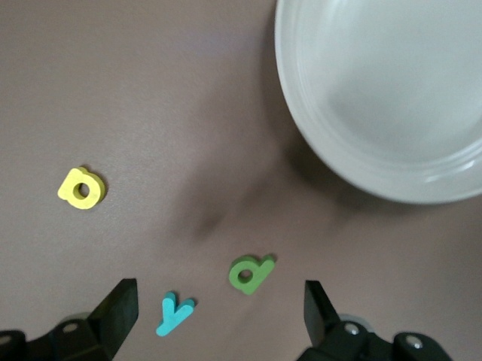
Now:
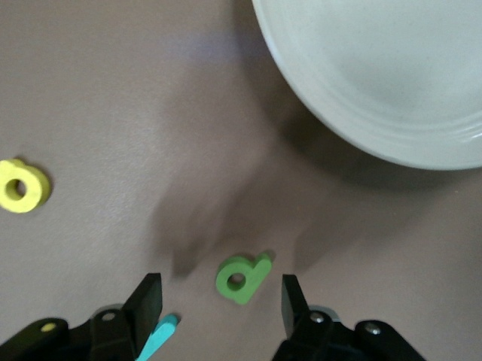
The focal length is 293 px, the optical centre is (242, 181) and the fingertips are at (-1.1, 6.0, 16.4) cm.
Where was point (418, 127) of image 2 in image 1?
[398, 166]
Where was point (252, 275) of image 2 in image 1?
[258, 272]
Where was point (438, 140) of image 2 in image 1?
[412, 177]
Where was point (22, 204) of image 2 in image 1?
[84, 203]
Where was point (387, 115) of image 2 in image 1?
[374, 154]
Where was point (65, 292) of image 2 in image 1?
[109, 272]
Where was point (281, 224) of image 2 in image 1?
[284, 233]
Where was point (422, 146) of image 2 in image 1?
[399, 182]
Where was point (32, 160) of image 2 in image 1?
[93, 168]
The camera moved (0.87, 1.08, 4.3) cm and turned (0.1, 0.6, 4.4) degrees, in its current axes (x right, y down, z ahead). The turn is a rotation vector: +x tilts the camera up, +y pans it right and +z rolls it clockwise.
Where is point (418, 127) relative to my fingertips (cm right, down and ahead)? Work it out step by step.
In image 1: (398, 166)
Lens distortion: small
Without the rotation = (398, 166) rotated by (-0.1, -0.6, -4.4) degrees = (392, 155)
Disparity in y = 155 - 127 = 28 px
Pixels from centre = 155 - 181 = -26 px
Depth = (focal length · move down - pixels from centre · move ahead) / disparity = (293 · 1.08 - (-26) · 4.3) / 28 = (316.44 - (-111.8)) / 28 = 428.24 / 28 = 15.3 cm
Right of the camera = (x - centre x) · depth / focal length = (418 - 242) · 15.3 / 293 = 9.2 cm
Down from the camera = (y - centre y) · depth / focal length = (127 - 181) · 15.3 / 293 = -2.8 cm
From the fingertips = (right, down, depth) - fingertips = (9.2, -2.8, 15.3) - (-1.1, 6.0, 16.4) = (10.3, -8.8, -1.1) cm
Between the fingers? no
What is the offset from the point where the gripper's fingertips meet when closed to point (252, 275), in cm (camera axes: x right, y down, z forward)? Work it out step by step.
In image 1: (258, 272)
Lens distortion: small
Without the rotation = (258, 272) rotated by (-0.1, -0.6, -4.4) degrees = (262, 271)
Disparity in x = 262 - 252 = 10 px
Pixels from centre = 262 - 242 = 20 px
Depth = (focal length · move right - pixels from centre · move ahead) / disparity = (293 · 0.87 - 20 · 4.3) / 10 = (254.91 - 86) / 10 = 168.91 / 10 = 16.9 cm
Right of the camera = (x - centre x) · depth / focal length = (252 - 242) · 16.9 / 293 = 0.6 cm
Down from the camera = (y - centre y) · depth / focal length = (275 - 181) · 16.9 / 293 = 5.4 cm
From the fingertips = (right, down, depth) - fingertips = (0.6, 5.4, 16.9) - (-1.1, 6.0, 16.4) = (1.7, -0.6, 0.5) cm
Between the fingers? maybe
